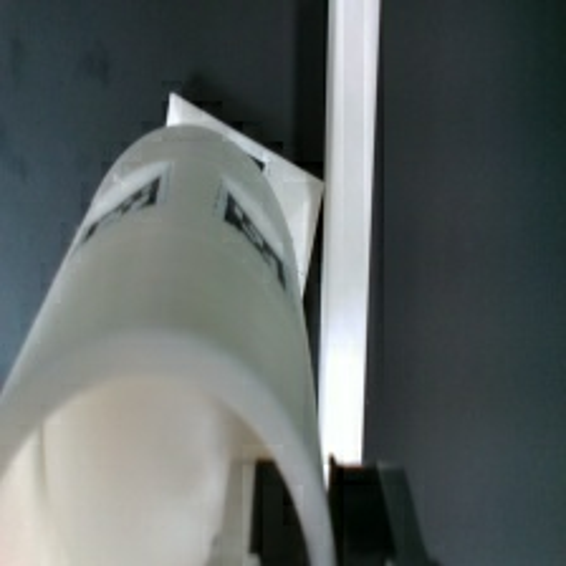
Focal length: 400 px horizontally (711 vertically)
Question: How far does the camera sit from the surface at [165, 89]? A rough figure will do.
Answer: 22cm

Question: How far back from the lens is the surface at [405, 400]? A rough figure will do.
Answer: 24cm

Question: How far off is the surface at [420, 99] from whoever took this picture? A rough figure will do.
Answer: 22cm

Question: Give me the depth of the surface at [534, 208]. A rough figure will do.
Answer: 23cm

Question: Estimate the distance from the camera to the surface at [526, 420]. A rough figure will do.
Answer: 25cm

